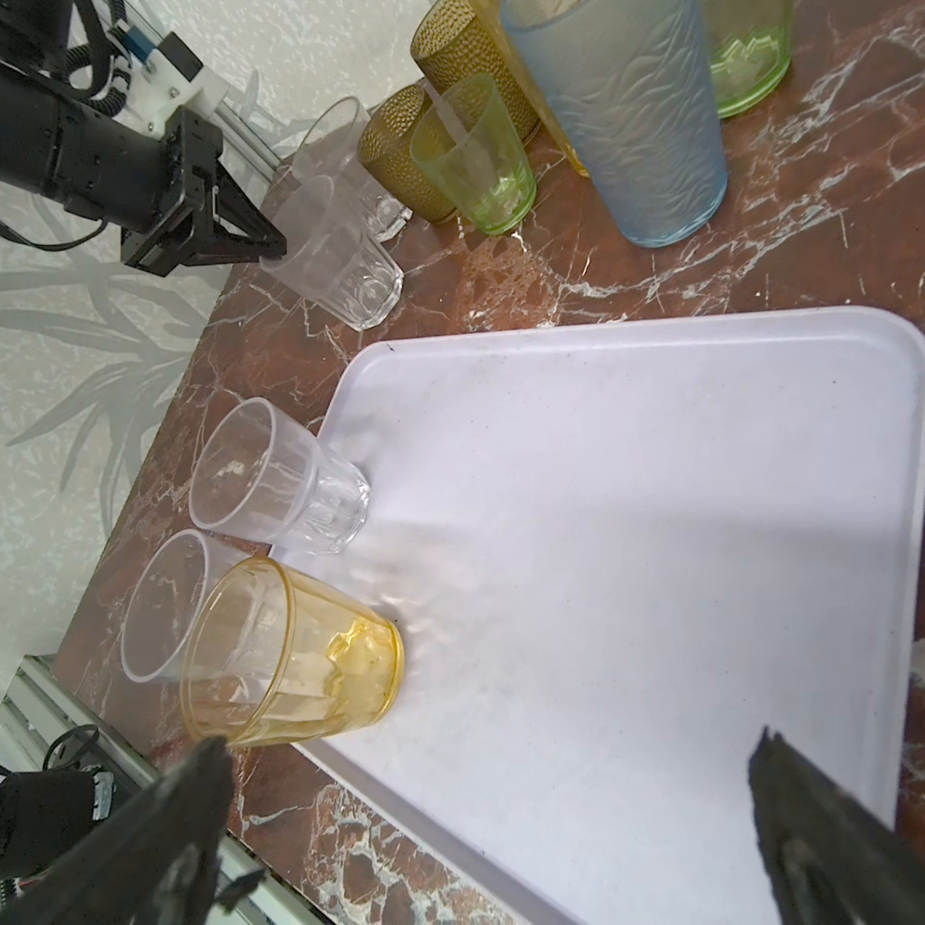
**Question:** In 3D, how far are the fingertips from the tray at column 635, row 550?
**Answer:** Distance is 17.7 cm.

**Question:** What's the straight-line gap from fingertip to the tall blue-grey tumbler?
**Answer:** Looks like 26.2 cm.

